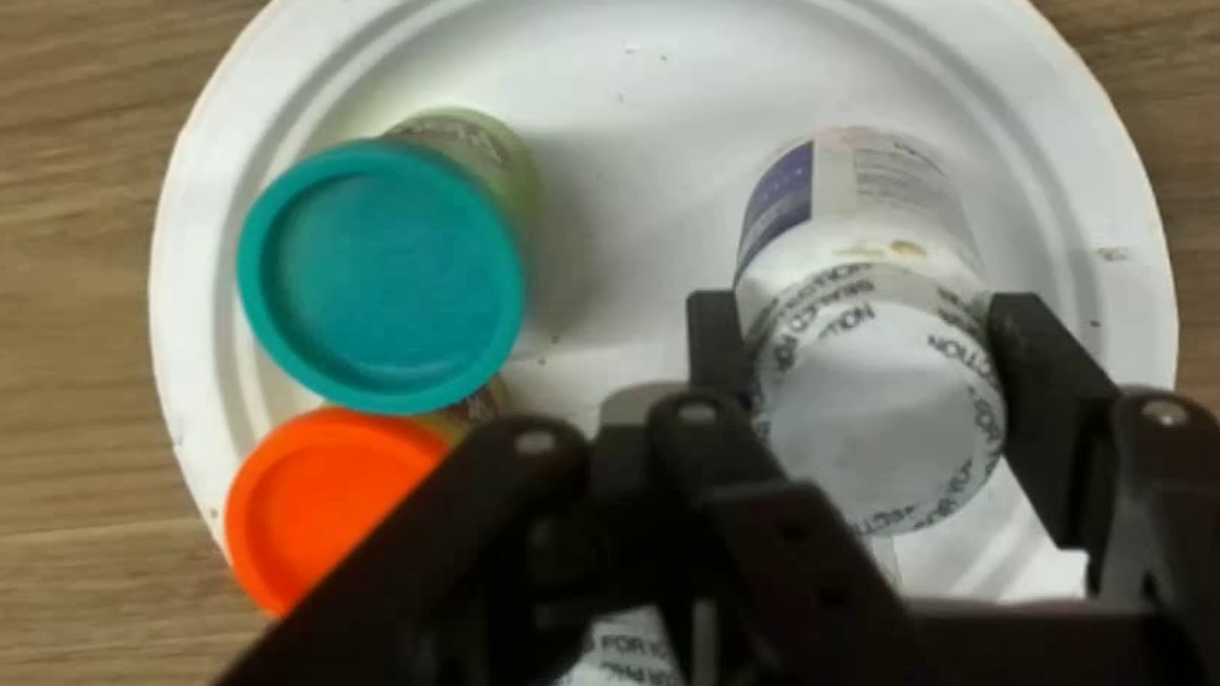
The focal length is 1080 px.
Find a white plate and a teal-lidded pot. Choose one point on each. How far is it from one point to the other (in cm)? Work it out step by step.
White plate: pixel (639, 46), depth ≈ 22.4 cm
Teal-lidded pot: pixel (382, 273), depth ≈ 19.1 cm
Gap in the image plane ≈ 6.3 cm
Depth gap = 22.4 − 19.1 = 3.3 cm
Straight-line distance = √(gap in the image plane² + depth gap²) = √(6.3² + 3.3²) = 7.1 cm
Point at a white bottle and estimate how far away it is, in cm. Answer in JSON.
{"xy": [874, 325], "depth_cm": 15.3}
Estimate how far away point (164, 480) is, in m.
0.27
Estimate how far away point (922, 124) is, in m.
0.22
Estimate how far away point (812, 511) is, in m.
0.10
